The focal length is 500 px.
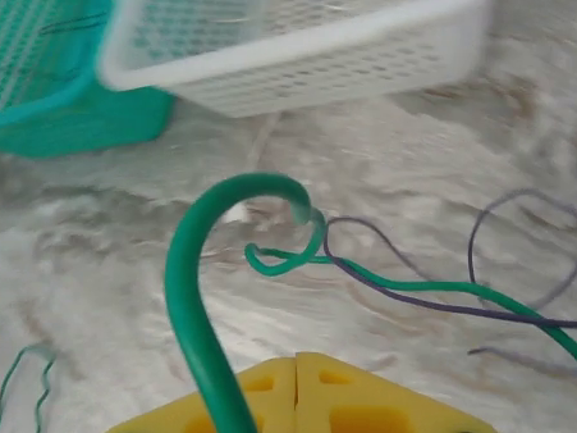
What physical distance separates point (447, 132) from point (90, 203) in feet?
1.029

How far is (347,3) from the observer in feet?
1.254

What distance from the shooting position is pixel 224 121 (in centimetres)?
40.6

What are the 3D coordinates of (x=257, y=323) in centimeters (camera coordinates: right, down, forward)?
(-1.9, 6.6, 31.5)

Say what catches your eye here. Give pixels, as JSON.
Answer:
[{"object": "green cable", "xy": [192, 305]}]

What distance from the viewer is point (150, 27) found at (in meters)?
0.352

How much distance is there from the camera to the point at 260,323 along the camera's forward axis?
1.030ft

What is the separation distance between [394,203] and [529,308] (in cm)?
9.5

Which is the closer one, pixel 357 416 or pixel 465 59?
pixel 357 416

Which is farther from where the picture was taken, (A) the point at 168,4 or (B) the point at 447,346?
(A) the point at 168,4

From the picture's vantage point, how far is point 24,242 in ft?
1.550

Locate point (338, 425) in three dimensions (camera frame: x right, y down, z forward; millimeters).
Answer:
(7, 30, 73)

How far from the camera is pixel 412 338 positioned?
265 millimetres

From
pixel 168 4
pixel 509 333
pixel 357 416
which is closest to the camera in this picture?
pixel 357 416

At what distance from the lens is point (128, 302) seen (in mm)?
375

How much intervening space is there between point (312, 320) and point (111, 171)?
25.5 cm

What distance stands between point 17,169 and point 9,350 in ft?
0.680

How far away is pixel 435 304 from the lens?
267mm
